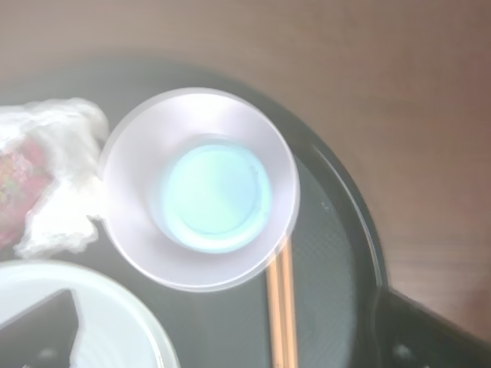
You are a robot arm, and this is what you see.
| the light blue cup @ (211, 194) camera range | 16.2 centimetres |
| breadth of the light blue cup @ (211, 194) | 5.6 centimetres |
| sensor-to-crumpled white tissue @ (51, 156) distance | 21.4 centimetres |
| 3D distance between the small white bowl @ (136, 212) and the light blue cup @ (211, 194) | 6.9 centimetres |
